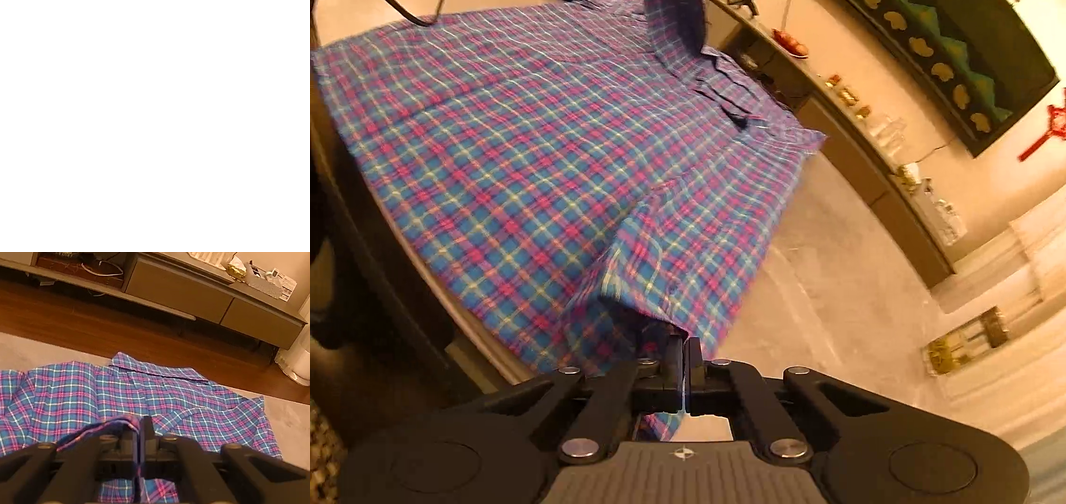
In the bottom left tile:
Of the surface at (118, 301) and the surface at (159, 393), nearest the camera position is the surface at (159, 393).
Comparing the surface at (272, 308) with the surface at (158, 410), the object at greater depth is the surface at (272, 308).
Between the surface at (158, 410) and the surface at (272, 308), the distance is 1.43 m.
